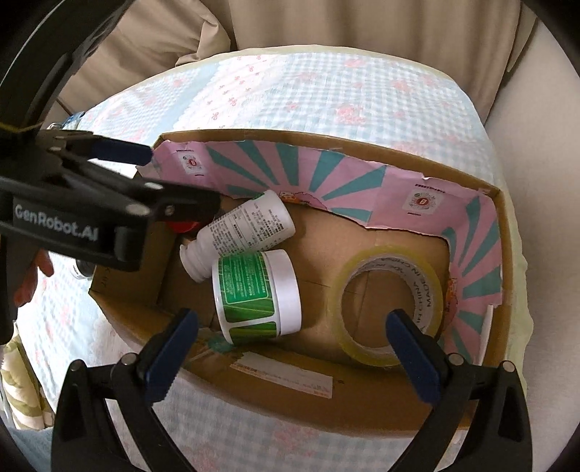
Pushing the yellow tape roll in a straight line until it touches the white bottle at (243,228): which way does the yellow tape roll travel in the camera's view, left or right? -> left
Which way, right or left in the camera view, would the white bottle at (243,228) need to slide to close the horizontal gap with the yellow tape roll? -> right
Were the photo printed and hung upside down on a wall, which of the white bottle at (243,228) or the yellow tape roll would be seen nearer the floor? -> the white bottle
